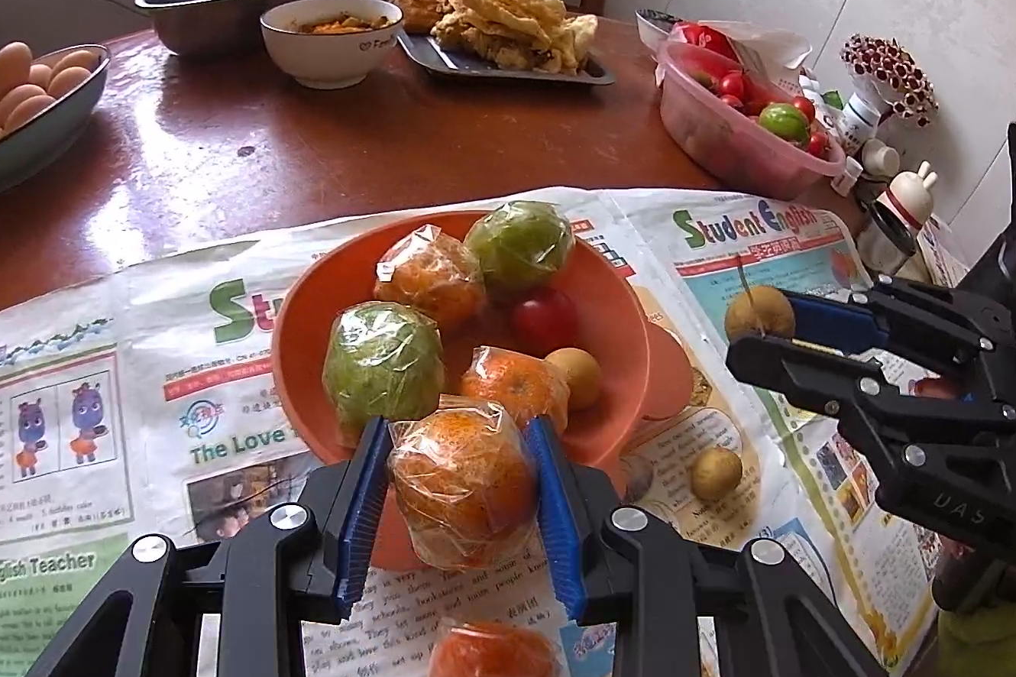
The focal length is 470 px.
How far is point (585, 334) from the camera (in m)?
0.213
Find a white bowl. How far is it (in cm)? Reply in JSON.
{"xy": [314, 59], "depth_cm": 29.5}
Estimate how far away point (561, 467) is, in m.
0.096
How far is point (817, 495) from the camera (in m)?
0.185
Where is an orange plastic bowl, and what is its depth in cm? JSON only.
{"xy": [645, 369], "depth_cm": 18.4}
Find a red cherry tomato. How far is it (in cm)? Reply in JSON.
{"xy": [543, 321], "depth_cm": 19.3}
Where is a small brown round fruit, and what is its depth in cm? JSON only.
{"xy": [577, 365], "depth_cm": 18.0}
